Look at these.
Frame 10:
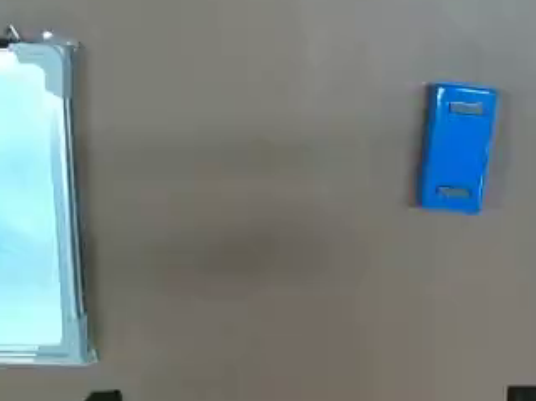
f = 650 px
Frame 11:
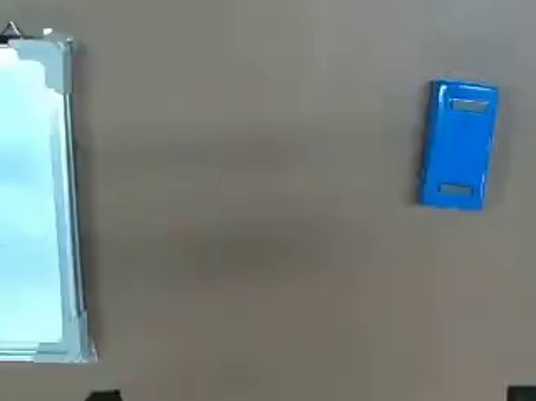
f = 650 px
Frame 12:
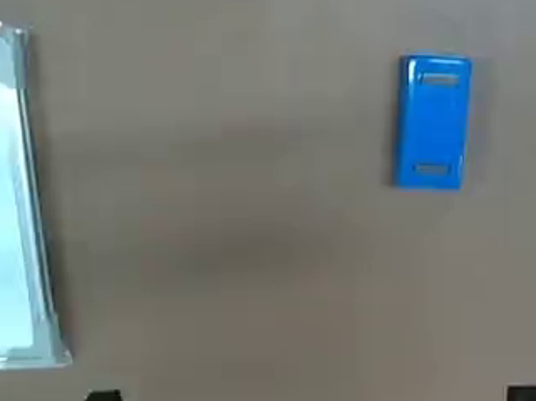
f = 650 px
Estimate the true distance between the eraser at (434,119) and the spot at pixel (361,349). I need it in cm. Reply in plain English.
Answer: ~23 centimetres
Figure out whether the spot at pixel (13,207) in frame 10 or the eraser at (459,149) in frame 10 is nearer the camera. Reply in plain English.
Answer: Going with the eraser at (459,149) in frame 10.
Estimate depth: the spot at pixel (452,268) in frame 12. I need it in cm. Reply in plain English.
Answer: Close to 56 centimetres.
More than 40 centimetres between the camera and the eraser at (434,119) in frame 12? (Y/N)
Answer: Y
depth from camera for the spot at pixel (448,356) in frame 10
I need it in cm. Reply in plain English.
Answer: Somewhere near 61 centimetres.
